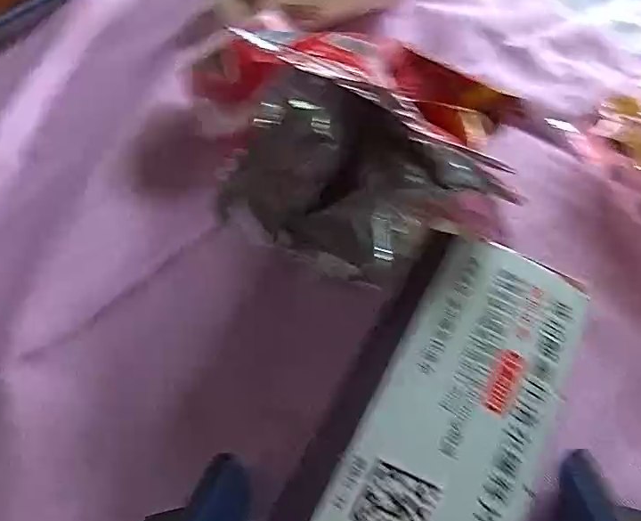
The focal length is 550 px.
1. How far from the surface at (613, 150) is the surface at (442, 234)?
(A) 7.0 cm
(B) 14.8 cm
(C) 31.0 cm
(A)
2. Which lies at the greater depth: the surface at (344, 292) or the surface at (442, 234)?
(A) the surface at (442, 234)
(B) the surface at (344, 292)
(B)
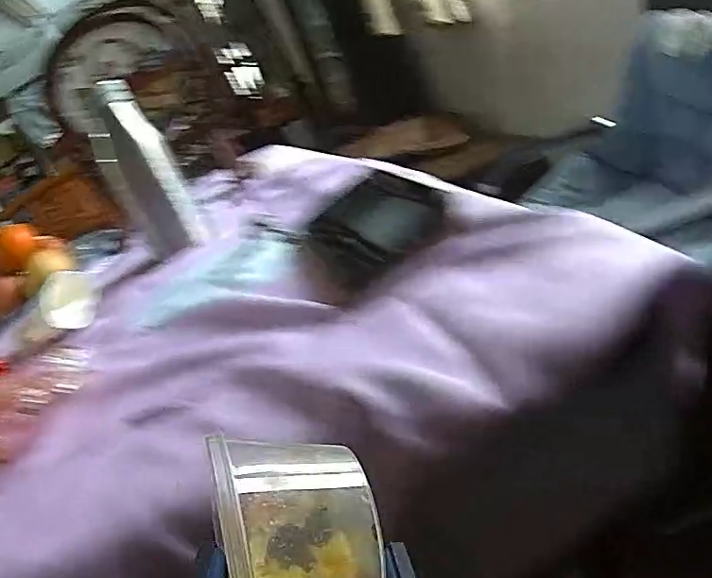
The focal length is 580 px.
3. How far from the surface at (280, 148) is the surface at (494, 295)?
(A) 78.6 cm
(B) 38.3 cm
(A)
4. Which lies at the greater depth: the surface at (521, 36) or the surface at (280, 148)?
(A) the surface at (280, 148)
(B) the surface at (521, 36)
(B)
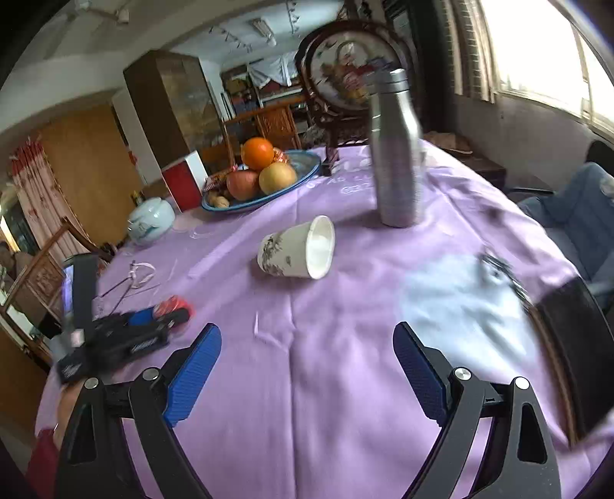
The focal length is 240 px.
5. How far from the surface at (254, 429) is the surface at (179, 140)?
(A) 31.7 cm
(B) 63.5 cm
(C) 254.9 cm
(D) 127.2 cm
(C)
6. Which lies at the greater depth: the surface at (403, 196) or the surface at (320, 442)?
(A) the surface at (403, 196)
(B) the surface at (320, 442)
(A)
